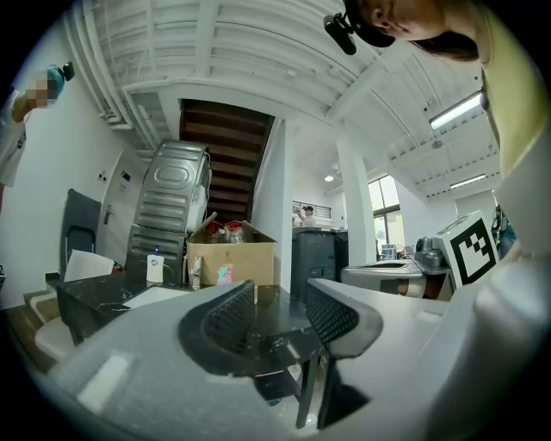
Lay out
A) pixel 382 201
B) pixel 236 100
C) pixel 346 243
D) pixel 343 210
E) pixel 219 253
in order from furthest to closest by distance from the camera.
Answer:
1. pixel 343 210
2. pixel 382 201
3. pixel 346 243
4. pixel 236 100
5. pixel 219 253

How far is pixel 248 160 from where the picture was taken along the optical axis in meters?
1.896

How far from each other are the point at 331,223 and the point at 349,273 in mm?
8251

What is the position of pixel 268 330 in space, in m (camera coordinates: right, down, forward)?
(-0.027, 0.330, 0.312)

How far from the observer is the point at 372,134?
166.3cm

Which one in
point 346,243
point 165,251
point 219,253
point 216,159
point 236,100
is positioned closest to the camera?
point 219,253

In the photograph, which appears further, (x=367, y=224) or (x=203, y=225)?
(x=367, y=224)

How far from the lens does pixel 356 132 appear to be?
1674 millimetres

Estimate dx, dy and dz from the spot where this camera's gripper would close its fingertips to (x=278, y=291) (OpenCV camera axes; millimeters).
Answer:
(-2, 365, 575)

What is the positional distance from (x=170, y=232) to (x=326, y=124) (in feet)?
6.758

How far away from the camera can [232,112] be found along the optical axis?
1.404 m

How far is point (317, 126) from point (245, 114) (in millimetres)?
972

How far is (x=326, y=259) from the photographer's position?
52.47 inches

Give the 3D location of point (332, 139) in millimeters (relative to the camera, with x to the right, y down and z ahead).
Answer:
(817, -1162, 1669)

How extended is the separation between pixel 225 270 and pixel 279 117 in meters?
1.777

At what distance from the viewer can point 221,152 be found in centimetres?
172.8

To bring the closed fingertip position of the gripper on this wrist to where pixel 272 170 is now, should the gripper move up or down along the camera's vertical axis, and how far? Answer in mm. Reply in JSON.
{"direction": "up", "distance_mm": 690}

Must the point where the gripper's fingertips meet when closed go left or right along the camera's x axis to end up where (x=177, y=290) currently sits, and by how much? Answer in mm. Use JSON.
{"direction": "left", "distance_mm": 508}

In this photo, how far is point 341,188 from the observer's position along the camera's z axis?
754.9 centimetres

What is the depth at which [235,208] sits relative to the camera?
98.93 inches

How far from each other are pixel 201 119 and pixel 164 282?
1964mm

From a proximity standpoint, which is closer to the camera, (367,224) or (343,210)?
(367,224)

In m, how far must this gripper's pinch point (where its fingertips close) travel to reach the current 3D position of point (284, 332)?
0.338

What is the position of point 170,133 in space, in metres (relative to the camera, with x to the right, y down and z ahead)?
(-1.638, -1.301, 1.453)

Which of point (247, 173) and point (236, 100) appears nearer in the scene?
point (236, 100)

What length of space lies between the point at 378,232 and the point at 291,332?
740.3 cm

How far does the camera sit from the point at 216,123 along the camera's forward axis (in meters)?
1.485
